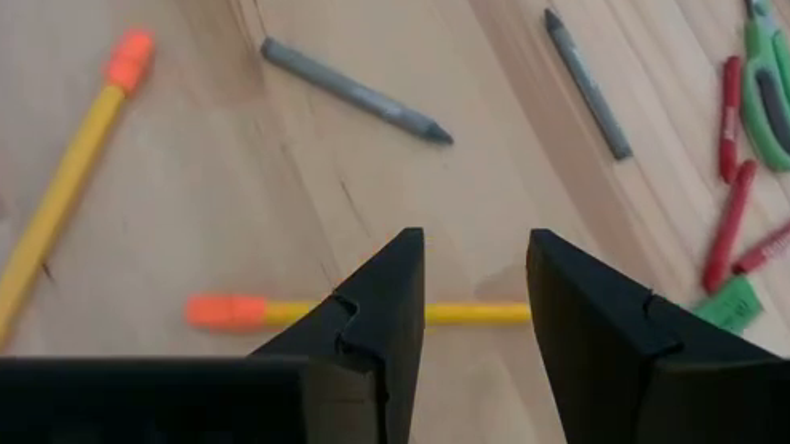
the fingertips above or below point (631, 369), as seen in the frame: above
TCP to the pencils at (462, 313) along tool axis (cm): 7.4
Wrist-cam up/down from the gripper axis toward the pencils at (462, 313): down
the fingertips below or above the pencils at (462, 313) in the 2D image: above
